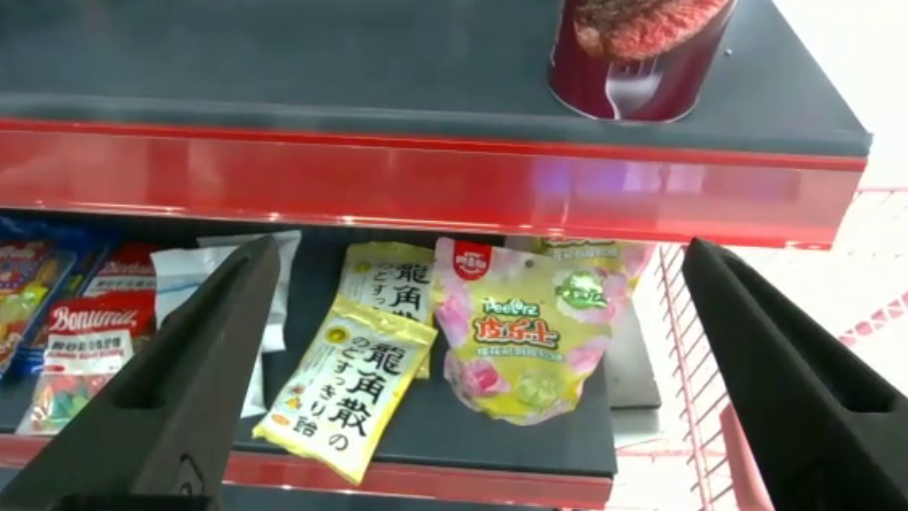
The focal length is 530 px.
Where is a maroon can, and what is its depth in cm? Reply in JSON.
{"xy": [639, 36], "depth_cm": 19.3}
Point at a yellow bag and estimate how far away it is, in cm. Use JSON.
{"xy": [334, 407], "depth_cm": 55.8}
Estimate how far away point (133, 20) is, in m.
0.286
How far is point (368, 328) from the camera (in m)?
0.633
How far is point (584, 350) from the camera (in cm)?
49.7
